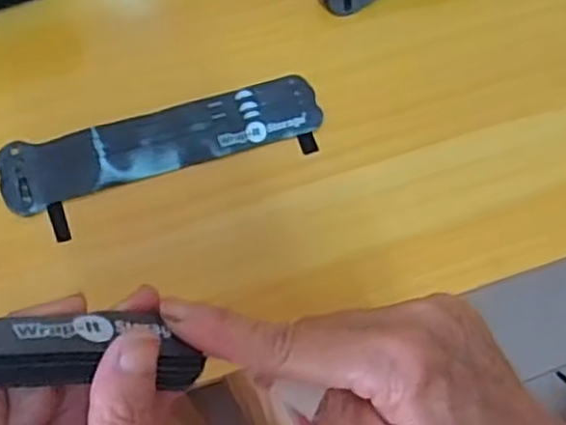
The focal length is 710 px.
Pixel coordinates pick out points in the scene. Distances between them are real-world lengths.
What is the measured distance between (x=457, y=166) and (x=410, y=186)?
3.6 centimetres

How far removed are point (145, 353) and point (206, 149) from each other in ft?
0.82

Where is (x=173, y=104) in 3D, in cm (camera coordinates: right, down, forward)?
(-7.1, -6.9, 46.0)

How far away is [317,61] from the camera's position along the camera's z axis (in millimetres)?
477

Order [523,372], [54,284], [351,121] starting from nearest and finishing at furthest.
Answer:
[54,284] → [351,121] → [523,372]

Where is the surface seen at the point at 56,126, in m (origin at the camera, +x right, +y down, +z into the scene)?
(-0.144, -0.055, 0.453)

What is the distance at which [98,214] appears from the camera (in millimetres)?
436

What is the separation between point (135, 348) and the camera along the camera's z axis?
21.4 cm

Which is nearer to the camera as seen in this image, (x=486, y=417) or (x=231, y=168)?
(x=486, y=417)

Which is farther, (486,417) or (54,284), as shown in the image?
(54,284)

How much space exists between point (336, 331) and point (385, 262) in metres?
0.20

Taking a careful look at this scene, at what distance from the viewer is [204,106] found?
0.46 metres

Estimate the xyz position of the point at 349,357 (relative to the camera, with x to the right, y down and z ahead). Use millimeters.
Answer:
(21, 46, 227)

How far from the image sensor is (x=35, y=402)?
0.760ft

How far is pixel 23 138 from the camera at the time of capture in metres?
0.45

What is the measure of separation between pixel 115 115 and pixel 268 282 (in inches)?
5.78

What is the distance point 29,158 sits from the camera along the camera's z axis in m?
0.44

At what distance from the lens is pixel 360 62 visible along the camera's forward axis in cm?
48.0

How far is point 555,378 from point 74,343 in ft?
2.70

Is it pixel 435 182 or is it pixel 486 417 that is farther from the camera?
pixel 435 182

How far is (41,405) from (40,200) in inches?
8.84

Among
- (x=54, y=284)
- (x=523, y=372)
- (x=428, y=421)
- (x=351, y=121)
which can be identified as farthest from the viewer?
(x=523, y=372)

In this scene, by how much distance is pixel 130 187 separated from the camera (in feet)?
1.45
